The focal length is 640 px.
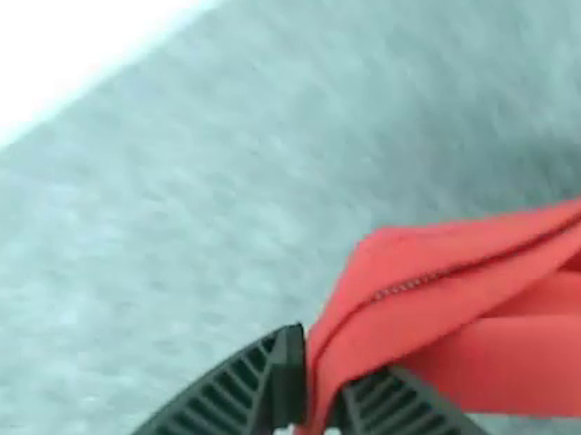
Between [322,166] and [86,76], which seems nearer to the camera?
[322,166]

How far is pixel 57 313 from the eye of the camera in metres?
0.350

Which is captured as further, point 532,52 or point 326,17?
point 326,17

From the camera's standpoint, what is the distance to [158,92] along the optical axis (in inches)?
14.66

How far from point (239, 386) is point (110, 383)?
0.241 meters

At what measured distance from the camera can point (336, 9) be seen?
357 mm

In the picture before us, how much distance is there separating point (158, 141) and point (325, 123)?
95 millimetres

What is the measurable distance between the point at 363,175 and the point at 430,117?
0.151 feet

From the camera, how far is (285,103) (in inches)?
13.76

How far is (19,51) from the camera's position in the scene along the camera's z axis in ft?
1.107

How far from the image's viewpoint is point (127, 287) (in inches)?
13.51

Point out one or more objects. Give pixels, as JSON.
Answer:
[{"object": "red shirt", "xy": [560, 320]}]

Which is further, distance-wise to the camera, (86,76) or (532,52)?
(86,76)

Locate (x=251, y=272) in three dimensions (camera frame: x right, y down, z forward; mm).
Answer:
(-20, 28, 327)

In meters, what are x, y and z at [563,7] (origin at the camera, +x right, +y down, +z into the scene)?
(0.140, -0.108, 0.321)

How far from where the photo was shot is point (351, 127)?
33.5cm

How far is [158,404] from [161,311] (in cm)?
4.6

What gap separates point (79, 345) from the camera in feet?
1.118
